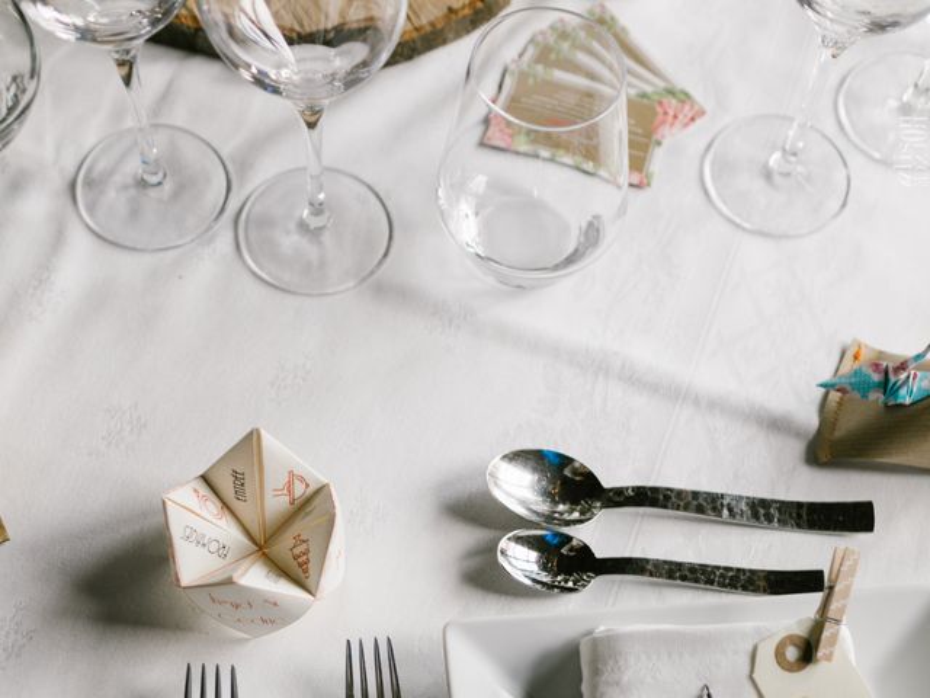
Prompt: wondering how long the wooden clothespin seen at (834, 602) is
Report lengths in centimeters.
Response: 4.8 centimeters

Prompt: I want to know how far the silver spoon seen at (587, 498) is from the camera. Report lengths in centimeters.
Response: 87.4 centimeters

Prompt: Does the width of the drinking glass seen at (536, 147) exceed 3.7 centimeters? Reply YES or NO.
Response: YES

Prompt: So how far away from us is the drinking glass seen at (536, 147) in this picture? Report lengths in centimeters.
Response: 91.5 centimeters

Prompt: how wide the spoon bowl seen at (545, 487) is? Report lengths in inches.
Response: 1.3 inches

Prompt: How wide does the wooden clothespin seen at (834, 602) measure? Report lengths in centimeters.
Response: 1.0 centimeters

